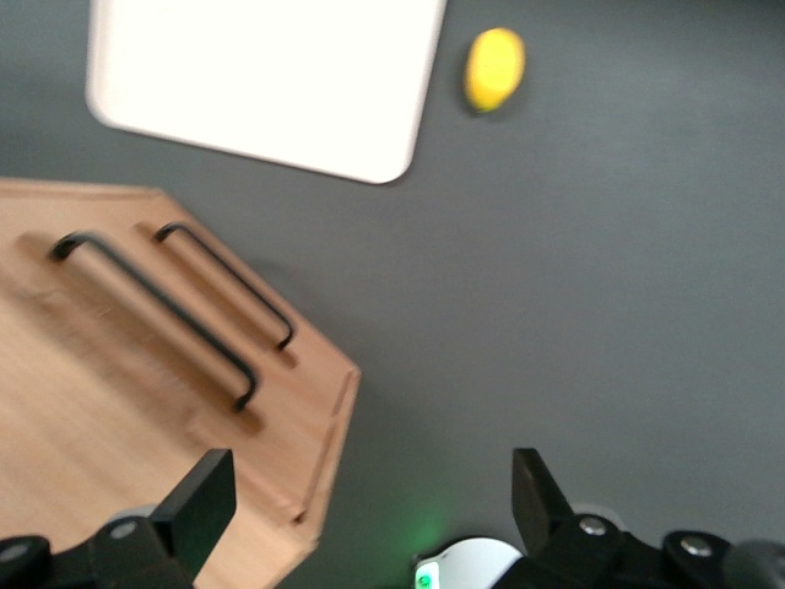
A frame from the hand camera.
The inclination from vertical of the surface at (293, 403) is 3 deg.
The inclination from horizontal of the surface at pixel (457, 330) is 0 deg.
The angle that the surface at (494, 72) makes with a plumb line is 83 deg.
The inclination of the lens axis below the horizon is 77 deg.
